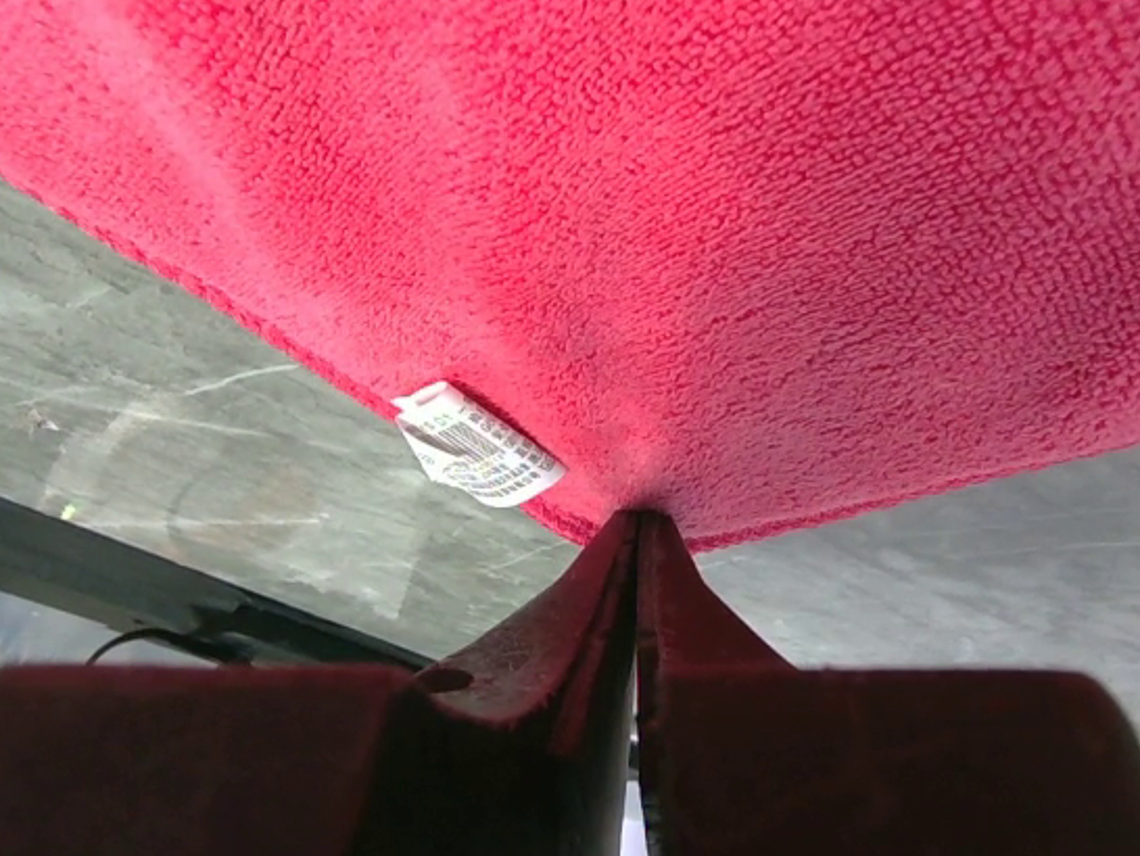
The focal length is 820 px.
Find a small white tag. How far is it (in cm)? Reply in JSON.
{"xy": [466, 447], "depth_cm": 12.3}
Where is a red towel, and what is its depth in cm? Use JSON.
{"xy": [804, 224], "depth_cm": 8.1}
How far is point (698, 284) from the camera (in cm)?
9.0
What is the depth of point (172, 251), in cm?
10.2
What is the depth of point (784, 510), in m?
0.131
